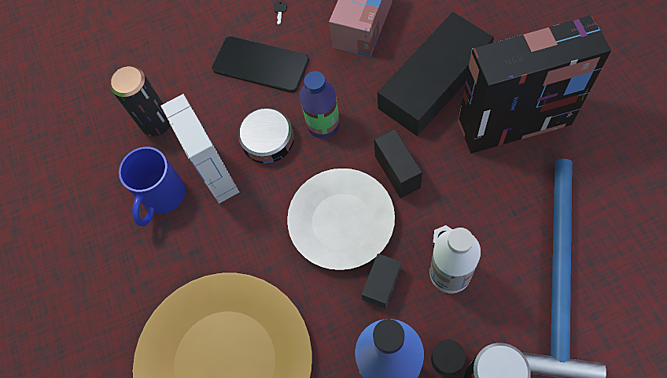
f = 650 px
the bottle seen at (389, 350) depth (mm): 608
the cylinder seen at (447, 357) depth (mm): 857
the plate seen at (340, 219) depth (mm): 979
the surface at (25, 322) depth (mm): 963
